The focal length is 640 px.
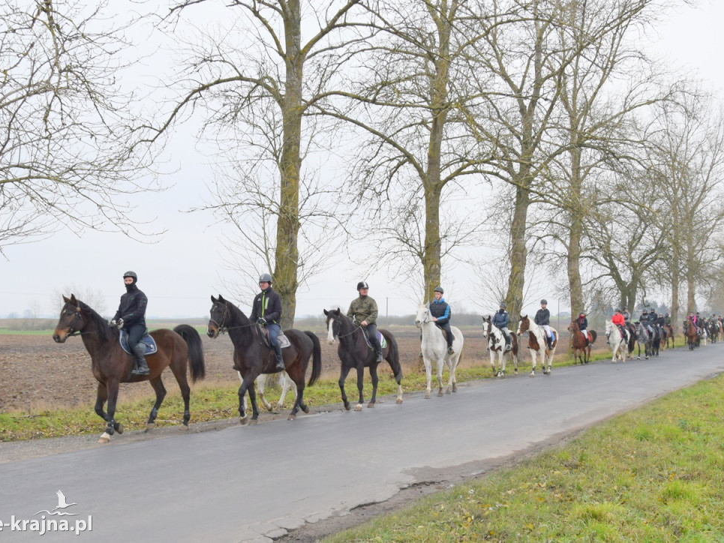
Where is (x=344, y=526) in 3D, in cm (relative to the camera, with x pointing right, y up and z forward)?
(-16, -235, 589)

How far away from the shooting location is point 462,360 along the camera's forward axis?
28743 mm

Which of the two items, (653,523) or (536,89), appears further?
(536,89)

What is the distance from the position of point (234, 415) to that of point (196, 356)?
1565 millimetres

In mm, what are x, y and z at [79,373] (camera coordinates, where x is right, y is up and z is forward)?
(-11526, -4185, 26269)

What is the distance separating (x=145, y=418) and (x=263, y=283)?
3.42 metres

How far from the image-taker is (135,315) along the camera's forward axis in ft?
35.7

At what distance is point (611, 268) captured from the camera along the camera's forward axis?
144 ft

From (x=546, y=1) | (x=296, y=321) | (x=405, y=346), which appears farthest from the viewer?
(x=296, y=321)

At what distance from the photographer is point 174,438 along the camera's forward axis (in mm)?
9935

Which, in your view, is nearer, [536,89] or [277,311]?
[277,311]

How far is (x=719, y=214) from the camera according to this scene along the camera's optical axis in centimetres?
4516

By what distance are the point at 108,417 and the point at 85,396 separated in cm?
921

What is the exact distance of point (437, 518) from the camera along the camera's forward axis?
19.3 feet

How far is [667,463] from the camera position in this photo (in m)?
8.07

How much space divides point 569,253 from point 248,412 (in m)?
23.9

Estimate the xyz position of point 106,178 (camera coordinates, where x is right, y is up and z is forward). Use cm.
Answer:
(-471, 173, 1187)

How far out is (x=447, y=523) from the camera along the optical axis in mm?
5741

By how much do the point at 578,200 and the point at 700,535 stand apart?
1242cm

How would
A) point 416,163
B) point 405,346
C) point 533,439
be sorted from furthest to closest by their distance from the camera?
point 405,346
point 416,163
point 533,439

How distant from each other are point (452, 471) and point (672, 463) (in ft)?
9.27

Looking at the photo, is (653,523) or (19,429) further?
(19,429)

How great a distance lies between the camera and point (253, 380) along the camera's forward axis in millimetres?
11823
